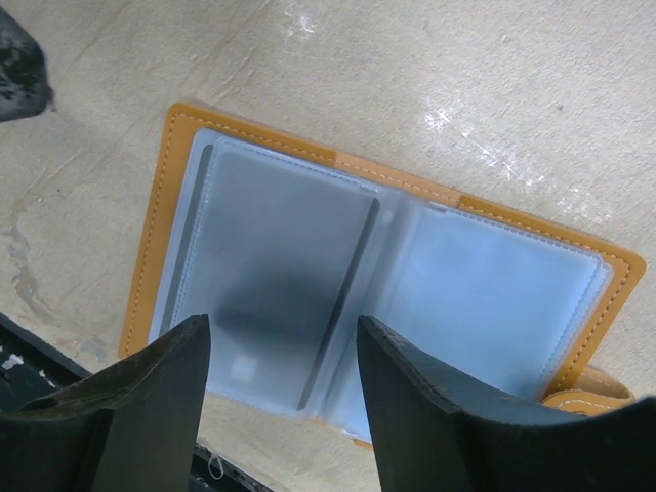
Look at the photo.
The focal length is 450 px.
The card holder near <299, 240> sideways from the fingers: how far? (in centimetres)
right: 0.6cm
Please report the left/right offset of the leather cover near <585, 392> from the gripper.
(A) left: 9.5cm
(B) right: 9.5cm
B
